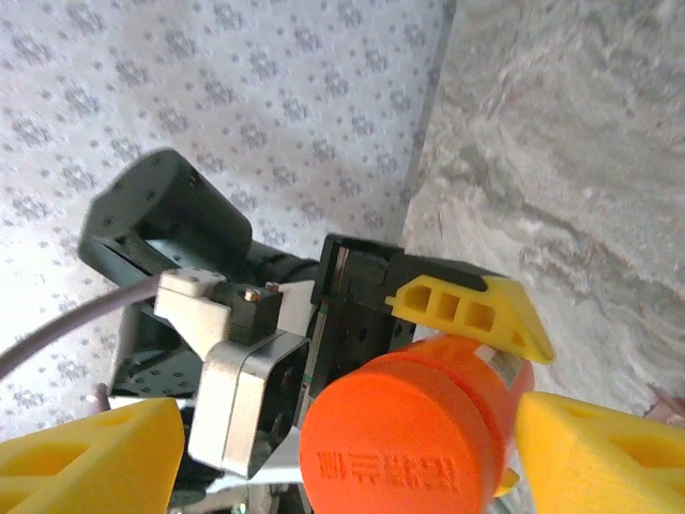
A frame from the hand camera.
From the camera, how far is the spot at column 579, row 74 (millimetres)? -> 453 millimetres
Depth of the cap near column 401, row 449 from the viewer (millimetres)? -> 102 millimetres
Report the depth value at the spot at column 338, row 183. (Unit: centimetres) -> 79.9 centimetres
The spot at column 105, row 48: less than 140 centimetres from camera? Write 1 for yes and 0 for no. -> 1
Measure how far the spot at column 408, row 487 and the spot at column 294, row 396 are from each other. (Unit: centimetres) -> 7.1 centimetres
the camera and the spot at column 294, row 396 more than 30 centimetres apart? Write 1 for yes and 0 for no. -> 0
